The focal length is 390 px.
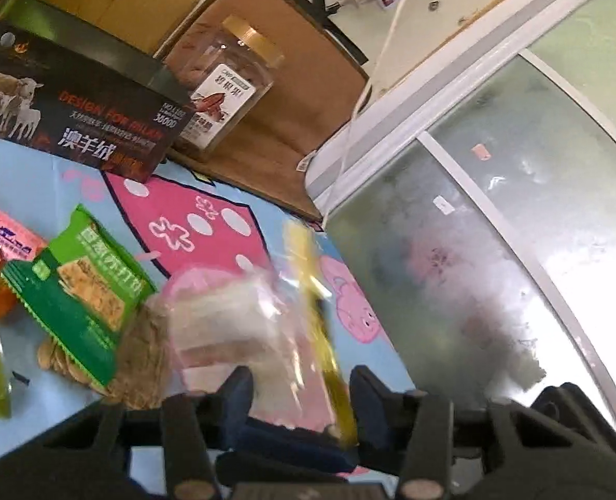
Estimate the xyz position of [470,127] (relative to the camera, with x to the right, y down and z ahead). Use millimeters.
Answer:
(288, -223, 624)

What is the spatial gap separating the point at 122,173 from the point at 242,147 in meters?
0.30

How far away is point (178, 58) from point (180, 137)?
11.9cm

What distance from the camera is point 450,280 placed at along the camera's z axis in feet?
1.98

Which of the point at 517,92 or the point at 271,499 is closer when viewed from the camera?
the point at 271,499

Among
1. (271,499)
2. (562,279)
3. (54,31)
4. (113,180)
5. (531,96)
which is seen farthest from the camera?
(531,96)

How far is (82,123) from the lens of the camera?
249 millimetres

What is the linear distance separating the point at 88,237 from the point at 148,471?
0.399 ft

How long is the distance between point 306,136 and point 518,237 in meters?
0.40

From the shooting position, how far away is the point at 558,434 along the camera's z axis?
6.6 centimetres

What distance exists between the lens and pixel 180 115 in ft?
0.98

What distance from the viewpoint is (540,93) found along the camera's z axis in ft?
1.83

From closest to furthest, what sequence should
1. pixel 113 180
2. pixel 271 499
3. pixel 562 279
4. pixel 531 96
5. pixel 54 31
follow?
1. pixel 271 499
2. pixel 54 31
3. pixel 113 180
4. pixel 562 279
5. pixel 531 96

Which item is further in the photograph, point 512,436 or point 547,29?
point 547,29

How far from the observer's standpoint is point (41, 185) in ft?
0.72

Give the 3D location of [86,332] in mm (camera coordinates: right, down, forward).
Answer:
(-97, 34, 146)

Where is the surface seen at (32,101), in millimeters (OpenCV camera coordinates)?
(-194, -112, 209)

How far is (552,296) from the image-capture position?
0.51 metres

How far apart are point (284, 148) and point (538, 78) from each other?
489mm

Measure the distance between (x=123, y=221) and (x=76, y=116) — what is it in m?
0.09

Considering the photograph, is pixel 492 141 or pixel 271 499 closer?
pixel 271 499

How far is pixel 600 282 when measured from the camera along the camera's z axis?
474 millimetres

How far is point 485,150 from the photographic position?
604 mm
